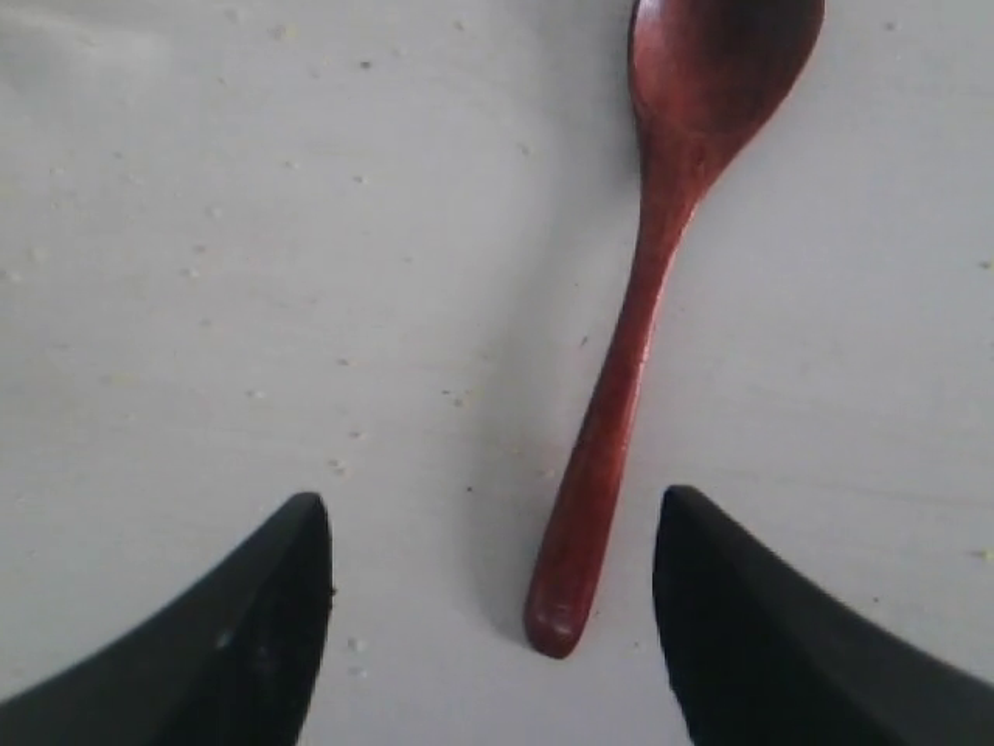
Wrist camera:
For alignment with the wooden spoon at pixel (712, 62), is a rightward move of the end effector required?

yes

Along the gripper's forward direction, how far do the fingertips have left to the wooden spoon at pixel (712, 62), in meters?

0.083 metres or so.

need the TCP aimed at the wooden spoon at pixel (712, 62), camera frame up or down?

Up, in its own frame.

